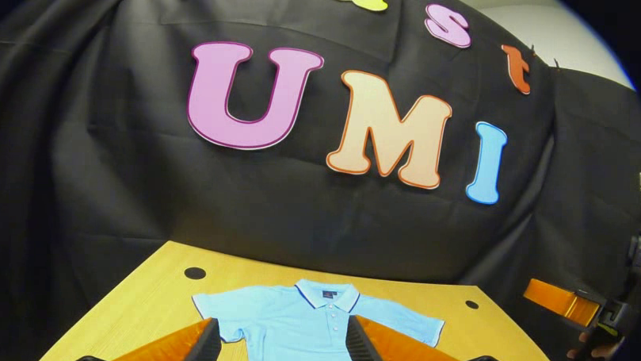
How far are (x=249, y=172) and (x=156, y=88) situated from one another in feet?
1.17

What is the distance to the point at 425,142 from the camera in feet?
2.06

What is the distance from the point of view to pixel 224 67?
1.757 feet

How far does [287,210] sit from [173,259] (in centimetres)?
32.3

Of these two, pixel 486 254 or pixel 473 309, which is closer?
pixel 473 309

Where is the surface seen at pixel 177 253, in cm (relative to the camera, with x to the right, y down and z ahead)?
(-37.1, 20.6, 55.4)

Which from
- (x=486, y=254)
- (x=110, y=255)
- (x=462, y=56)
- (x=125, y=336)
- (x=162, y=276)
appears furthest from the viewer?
(x=486, y=254)

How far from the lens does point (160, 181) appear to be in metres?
0.56

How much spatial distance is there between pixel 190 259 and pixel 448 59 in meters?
0.96

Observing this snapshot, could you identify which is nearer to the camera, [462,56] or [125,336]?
[125,336]

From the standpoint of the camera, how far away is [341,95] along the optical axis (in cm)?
59.0

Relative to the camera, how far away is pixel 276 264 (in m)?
0.64

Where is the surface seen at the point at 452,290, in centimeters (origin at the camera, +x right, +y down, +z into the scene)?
(43.2, 36.9, 65.4)

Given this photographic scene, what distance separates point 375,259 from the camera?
0.67 meters

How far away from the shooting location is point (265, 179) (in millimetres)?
601

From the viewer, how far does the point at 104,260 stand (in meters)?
0.51

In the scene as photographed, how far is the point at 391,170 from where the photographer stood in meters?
0.63

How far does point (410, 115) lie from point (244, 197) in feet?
1.59

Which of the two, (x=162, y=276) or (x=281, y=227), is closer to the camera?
(x=162, y=276)

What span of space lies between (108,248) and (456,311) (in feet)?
3.36

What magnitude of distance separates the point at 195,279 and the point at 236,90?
1.677 feet

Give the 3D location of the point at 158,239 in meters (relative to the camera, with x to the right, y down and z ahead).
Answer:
(-0.452, 0.173, 0.583)

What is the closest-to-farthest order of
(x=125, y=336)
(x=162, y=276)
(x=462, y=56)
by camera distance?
(x=125, y=336)
(x=162, y=276)
(x=462, y=56)
